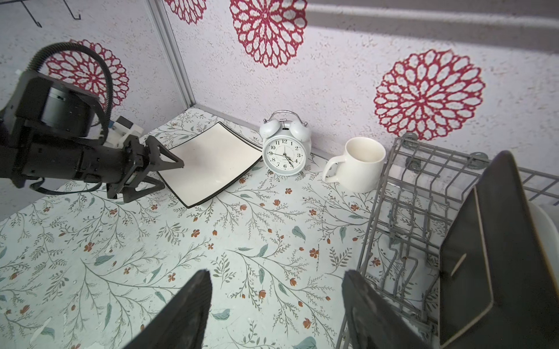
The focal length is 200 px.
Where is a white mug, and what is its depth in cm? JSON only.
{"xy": [360, 163], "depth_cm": 38.7}
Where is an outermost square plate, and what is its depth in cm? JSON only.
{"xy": [218, 155], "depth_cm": 55.0}
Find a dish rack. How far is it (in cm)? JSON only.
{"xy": [429, 176], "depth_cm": 43.6}
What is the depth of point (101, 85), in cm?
55.6
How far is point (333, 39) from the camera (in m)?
0.40
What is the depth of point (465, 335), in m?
0.19
